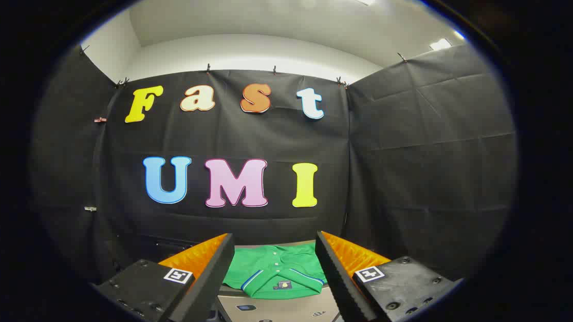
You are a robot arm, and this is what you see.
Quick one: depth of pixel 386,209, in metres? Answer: About 0.75 meters.
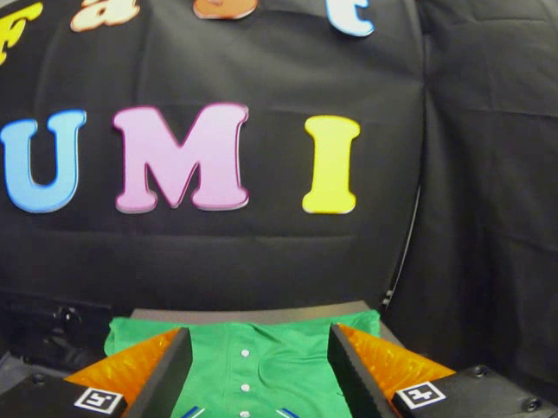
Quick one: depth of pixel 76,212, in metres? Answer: About 0.63 meters.
